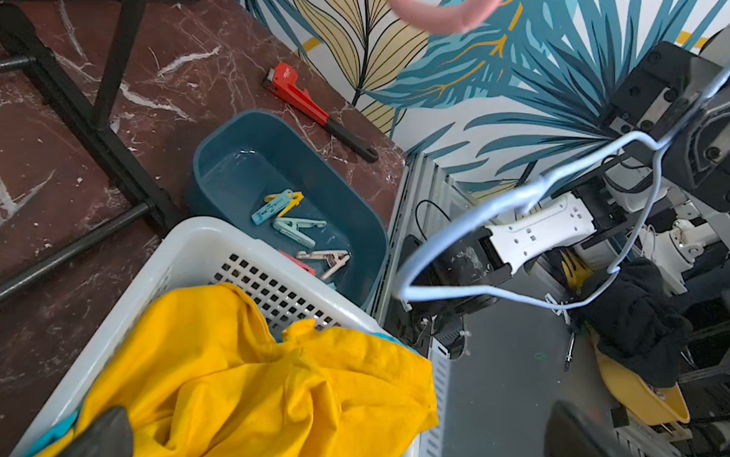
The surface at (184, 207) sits 450 millimeters from the camera.
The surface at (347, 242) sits 574 millimeters from the camera.
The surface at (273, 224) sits 512 millimeters from the camera.
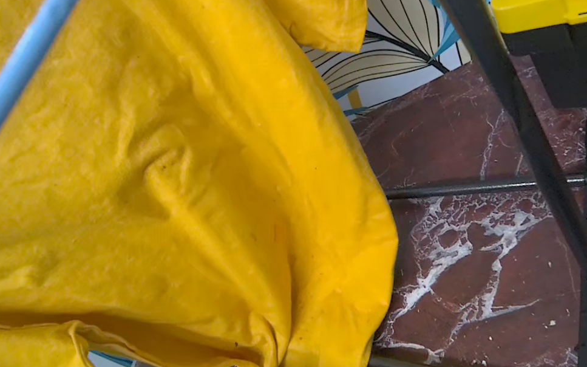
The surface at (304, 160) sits 414 millimeters from the camera.
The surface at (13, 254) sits 359 millimeters from the camera.
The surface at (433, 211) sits 466 millimeters from the camera.
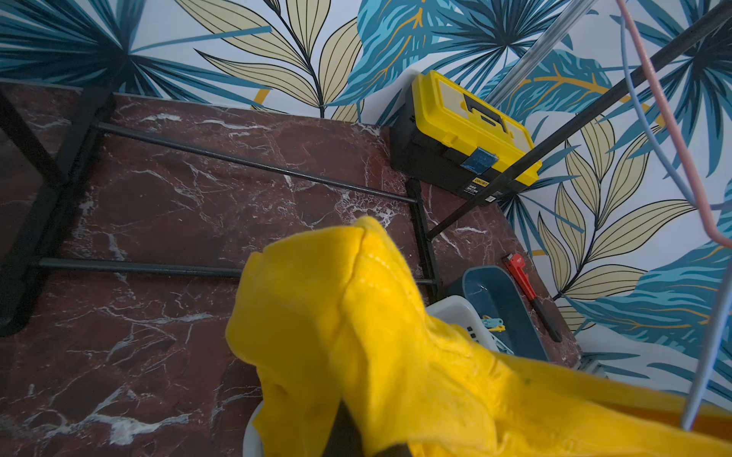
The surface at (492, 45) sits 654 millimeters from the camera.
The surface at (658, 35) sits 531 millimeters from the camera.
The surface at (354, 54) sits 539 millimeters from the camera.
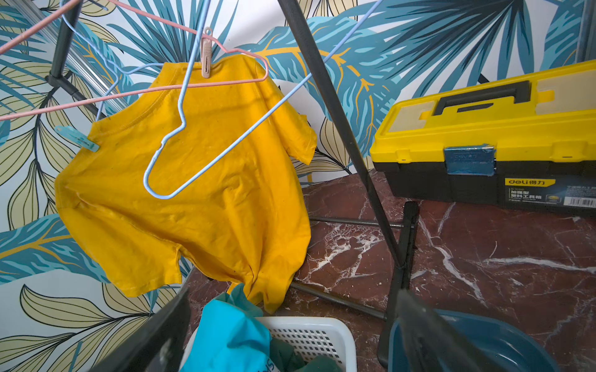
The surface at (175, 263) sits 445 millimeters from the camera.
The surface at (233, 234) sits 534 millimeters from the camera.
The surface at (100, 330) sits 619 millimeters from the camera.
